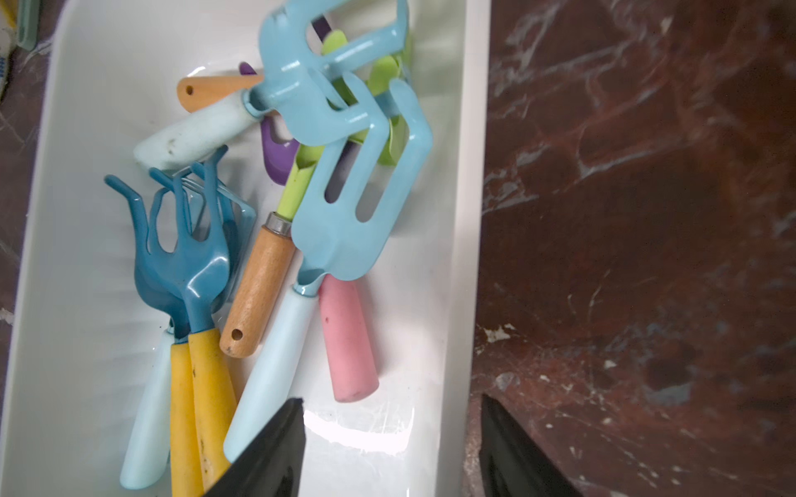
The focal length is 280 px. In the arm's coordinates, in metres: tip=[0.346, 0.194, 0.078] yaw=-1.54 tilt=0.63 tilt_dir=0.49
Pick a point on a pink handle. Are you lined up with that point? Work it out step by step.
Pink handle: pixel (352, 365)
Spot straight below the gripper: (425, 360)
Error right in the picture ~ -0.036 m
Error up in the picture ~ -0.001 m
Picture right, in the arm's axes = (cos(yaw), sin(yaw)) = (cos(-1.54), sin(-1.54)) = (0.031, -1.000)
Picture up, in the arm's axes = (-sin(yaw), cos(yaw)) = (1.000, 0.031)
Move = error right * picture right + error up * picture up = -0.036 * (0.031, -1.000) + (-0.001) * (1.000, 0.031) = (-0.002, 0.036) m
New position = tip + move = (0.346, 0.194) + (-0.002, 0.036) = (0.344, 0.230) m
Distance to move = sqrt((-0.002)**2 + 0.036**2) = 0.036 m
Lined up (within 0.02 m)? 0.036 >= 0.02, so no
